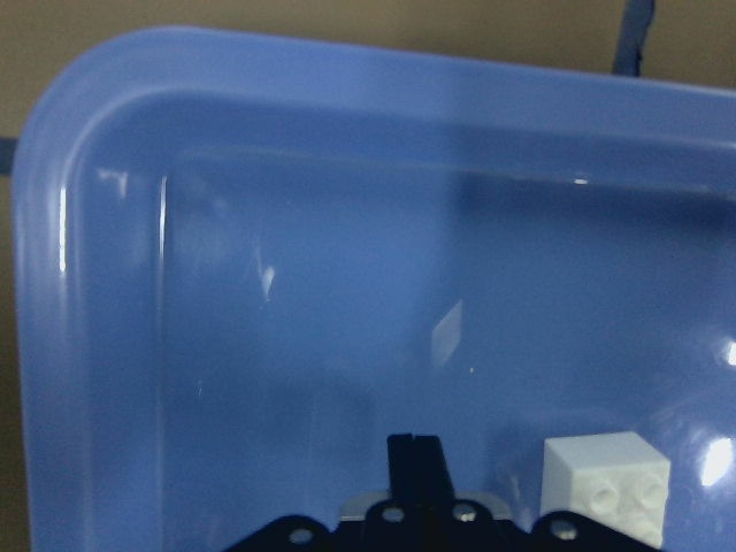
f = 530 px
Looking through the camera, the point at 154,340 is about 151 millimetres away.
The real-world distance between the point at 113,250 and the point at 641,452 is approximately 162 millimetres.
The distance separating the point at 184,386 and the point at 150,307 is roughly 26 millimetres.
